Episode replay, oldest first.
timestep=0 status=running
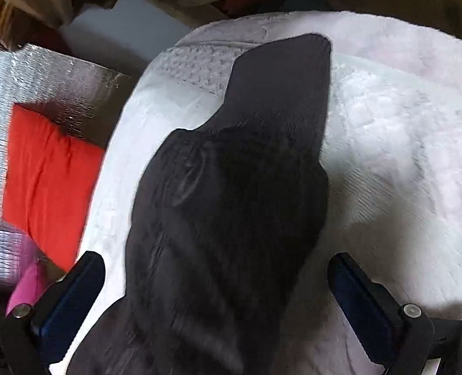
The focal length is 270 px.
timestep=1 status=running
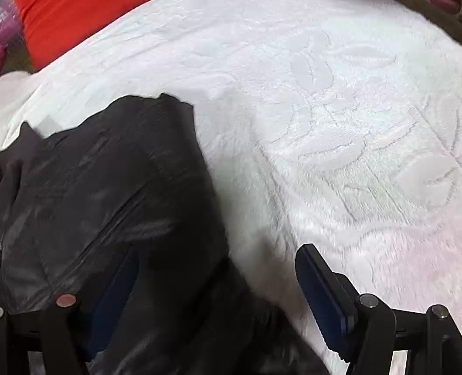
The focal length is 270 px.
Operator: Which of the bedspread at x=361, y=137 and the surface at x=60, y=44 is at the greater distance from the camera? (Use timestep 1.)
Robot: surface at x=60, y=44
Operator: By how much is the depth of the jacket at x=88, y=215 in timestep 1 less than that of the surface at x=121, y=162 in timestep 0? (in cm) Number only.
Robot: 22.6
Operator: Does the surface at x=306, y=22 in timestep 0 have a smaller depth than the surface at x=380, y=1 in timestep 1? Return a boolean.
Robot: true
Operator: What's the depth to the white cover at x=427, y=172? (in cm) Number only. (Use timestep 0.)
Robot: 9.1
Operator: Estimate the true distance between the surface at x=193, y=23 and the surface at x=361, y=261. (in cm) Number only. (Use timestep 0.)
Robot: 76.2
